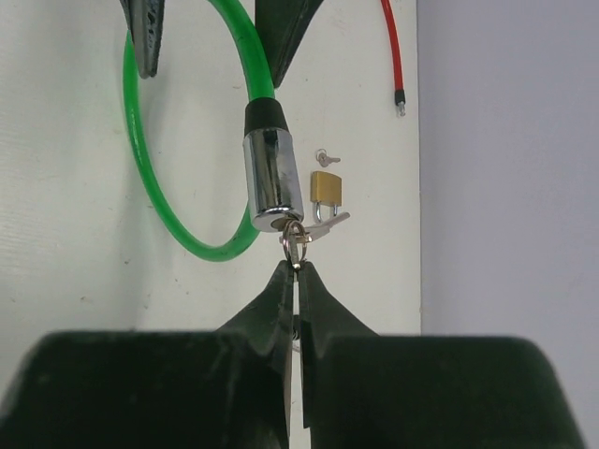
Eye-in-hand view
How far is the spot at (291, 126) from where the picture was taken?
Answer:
18.2 inches
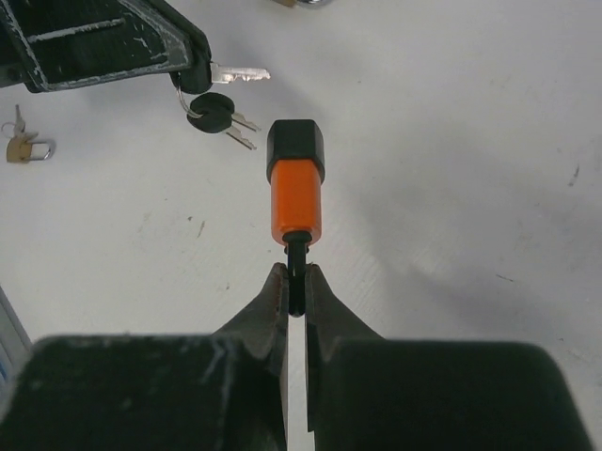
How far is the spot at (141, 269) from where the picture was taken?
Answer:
13.3 inches
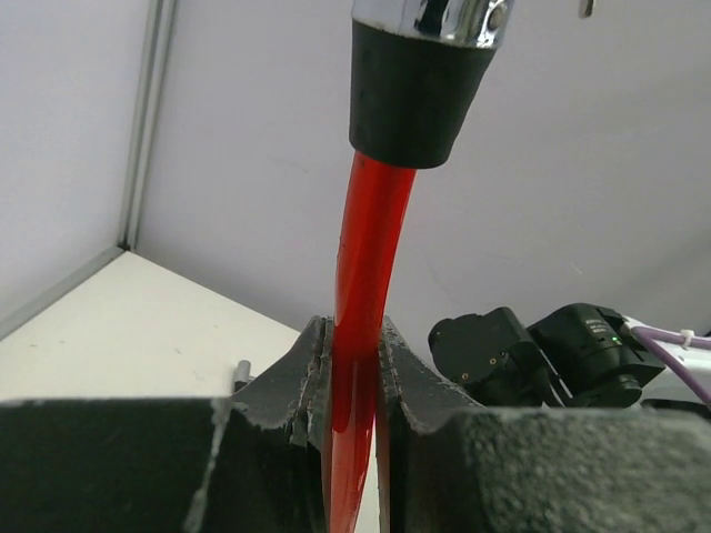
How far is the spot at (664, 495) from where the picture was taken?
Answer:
1.2 inches
